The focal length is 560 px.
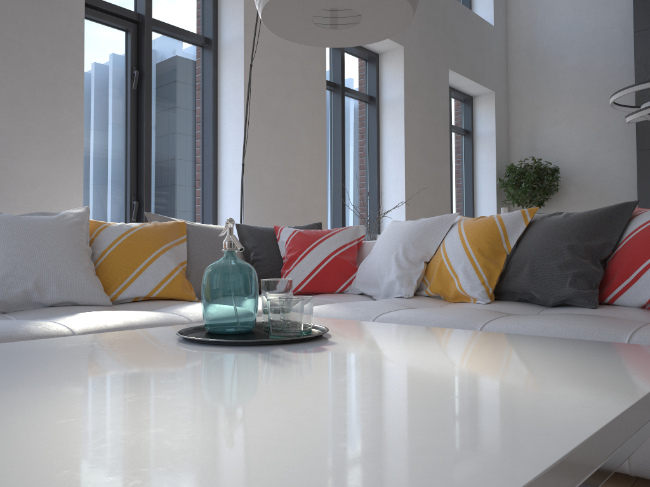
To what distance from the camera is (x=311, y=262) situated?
2.97 meters

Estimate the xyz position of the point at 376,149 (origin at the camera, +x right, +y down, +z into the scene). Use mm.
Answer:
(590, -1076, 6423)

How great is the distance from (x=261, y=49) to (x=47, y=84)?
185cm

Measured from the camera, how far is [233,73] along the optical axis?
182 inches

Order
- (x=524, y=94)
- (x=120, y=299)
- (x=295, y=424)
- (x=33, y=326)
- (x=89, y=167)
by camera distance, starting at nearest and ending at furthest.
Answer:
1. (x=295, y=424)
2. (x=33, y=326)
3. (x=120, y=299)
4. (x=89, y=167)
5. (x=524, y=94)

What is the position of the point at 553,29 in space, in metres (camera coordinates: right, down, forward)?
(3.21, -3.01, 7.90)

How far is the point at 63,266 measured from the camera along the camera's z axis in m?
2.22

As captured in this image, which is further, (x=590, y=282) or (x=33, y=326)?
(x=590, y=282)

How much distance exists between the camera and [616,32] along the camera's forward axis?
7.35 metres

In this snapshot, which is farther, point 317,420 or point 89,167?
point 89,167

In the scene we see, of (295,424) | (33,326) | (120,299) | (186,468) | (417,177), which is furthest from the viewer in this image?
(417,177)

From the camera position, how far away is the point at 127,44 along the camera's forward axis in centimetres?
428

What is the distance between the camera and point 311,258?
117 inches

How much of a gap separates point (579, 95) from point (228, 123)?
17.4 ft

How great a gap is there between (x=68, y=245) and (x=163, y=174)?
230cm

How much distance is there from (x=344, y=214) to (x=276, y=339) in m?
4.91

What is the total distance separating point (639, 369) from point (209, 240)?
7.54 feet

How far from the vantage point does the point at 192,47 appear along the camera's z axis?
186 inches

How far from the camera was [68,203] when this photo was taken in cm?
346

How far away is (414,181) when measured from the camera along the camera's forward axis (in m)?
6.37

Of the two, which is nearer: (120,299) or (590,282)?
(590,282)

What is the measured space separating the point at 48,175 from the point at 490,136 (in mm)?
6237

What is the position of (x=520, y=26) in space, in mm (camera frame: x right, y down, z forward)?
(2859, -3164, 8217)
